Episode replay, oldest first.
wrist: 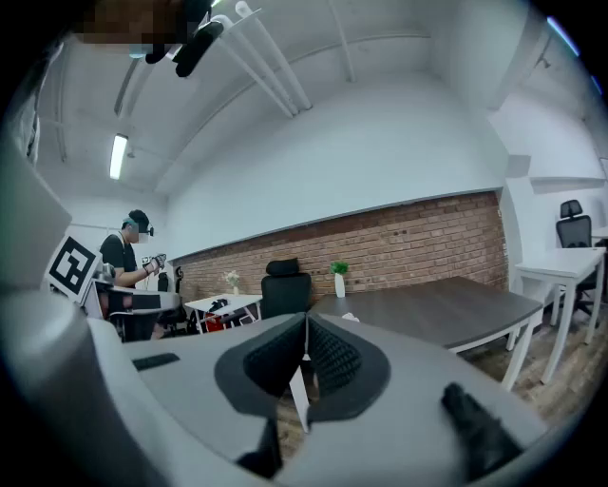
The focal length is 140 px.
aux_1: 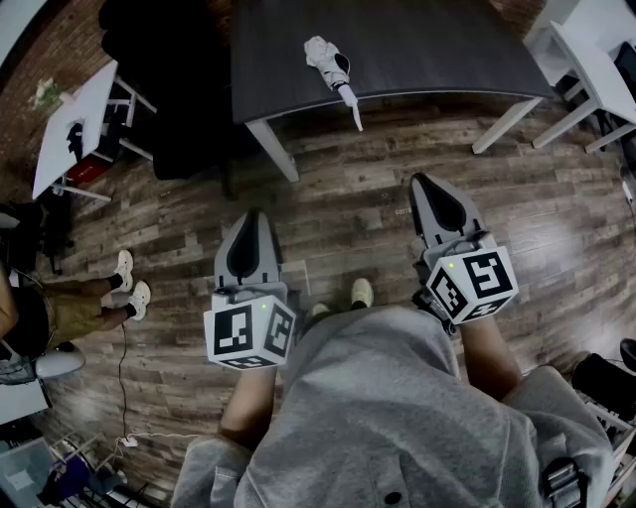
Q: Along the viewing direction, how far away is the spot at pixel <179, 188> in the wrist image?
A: Approximately 2.71 meters.
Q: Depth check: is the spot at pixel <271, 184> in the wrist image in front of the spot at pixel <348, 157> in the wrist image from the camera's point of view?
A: No.
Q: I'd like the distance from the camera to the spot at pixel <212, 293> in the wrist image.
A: Approximately 2.03 meters.
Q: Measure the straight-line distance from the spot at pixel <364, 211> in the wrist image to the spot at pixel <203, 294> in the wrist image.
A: Approximately 2.76 meters.
